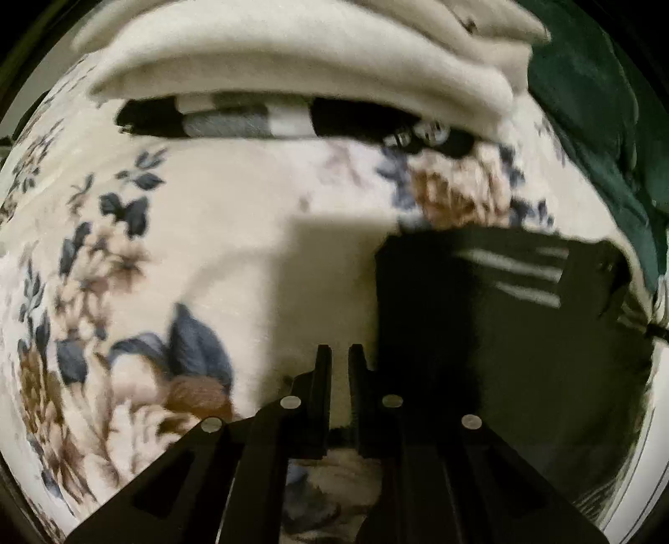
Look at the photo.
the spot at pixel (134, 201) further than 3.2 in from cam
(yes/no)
yes

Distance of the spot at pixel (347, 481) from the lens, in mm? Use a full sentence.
The range from the camera to the spot at pixel (347, 481) is 100 mm.

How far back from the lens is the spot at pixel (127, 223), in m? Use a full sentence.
The estimated depth of the spot at pixel (127, 223) from the camera is 0.123 m.

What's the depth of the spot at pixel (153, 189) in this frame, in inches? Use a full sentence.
The range from the camera to the spot at pixel (153, 189) is 5.1 in.

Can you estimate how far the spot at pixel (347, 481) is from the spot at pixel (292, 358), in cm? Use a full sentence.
The 3D distance between the spot at pixel (292, 358) and the spot at pixel (347, 481) comes to 7.0 cm.

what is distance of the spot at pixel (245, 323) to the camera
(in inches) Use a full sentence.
The camera is separated from the spot at pixel (245, 323) by 4.9 in.

